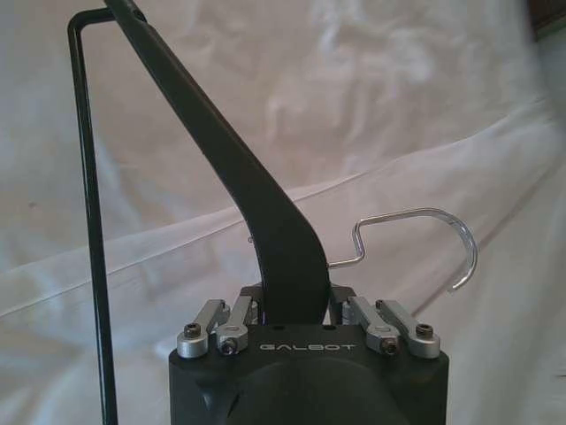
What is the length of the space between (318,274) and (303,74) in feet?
1.178

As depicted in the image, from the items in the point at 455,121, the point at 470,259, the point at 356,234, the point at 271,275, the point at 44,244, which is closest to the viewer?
the point at 271,275

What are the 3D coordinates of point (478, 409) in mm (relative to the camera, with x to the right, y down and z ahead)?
(277, 270, 474)

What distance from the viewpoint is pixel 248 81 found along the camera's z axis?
41.4cm

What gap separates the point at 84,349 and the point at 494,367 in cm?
56.2

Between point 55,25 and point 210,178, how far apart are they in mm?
183

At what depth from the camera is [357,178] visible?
0.456 metres

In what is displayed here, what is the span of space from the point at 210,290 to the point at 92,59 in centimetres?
23.0

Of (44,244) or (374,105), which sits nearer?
(44,244)

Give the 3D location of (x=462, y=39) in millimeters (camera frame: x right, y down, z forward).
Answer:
(472, -450, 878)

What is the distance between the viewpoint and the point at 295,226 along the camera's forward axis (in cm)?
19.1

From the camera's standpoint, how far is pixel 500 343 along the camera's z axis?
0.540m

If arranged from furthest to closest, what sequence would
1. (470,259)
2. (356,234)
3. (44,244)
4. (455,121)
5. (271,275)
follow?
(455,121), (470,259), (356,234), (44,244), (271,275)

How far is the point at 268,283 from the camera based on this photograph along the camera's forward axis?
0.615 ft

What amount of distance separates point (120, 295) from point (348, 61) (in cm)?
45.4

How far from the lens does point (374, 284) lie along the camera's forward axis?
0.397 meters

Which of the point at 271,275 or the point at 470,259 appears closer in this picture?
the point at 271,275

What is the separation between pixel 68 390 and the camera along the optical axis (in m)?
0.243

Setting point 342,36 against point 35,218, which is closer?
point 35,218

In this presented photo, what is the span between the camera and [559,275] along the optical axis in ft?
2.682

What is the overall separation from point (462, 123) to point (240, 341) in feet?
2.529

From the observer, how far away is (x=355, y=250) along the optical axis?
39.3 cm

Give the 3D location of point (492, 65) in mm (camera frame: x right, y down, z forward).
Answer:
(621, -434, 996)
